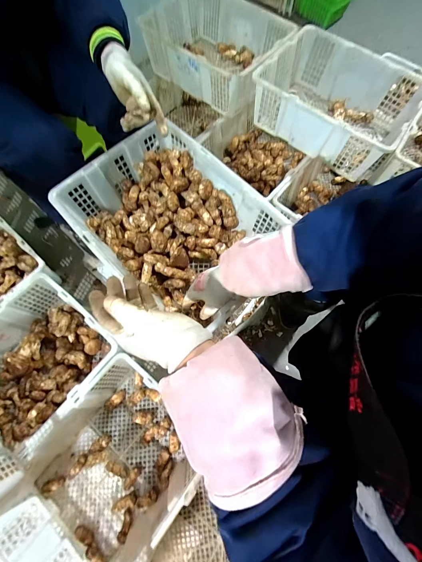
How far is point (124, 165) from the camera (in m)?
0.541
